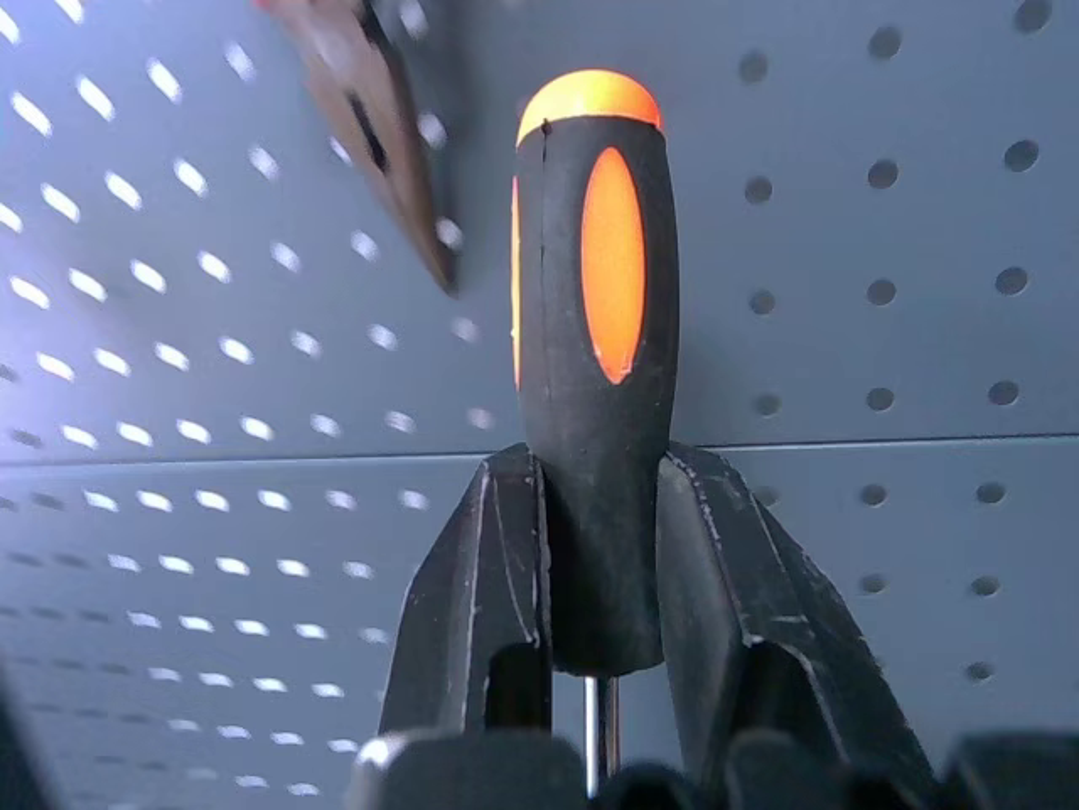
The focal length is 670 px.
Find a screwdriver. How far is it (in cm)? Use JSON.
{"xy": [599, 338], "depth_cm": 8.7}
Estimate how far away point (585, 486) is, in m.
0.09
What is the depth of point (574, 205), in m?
0.09
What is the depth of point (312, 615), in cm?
20.8
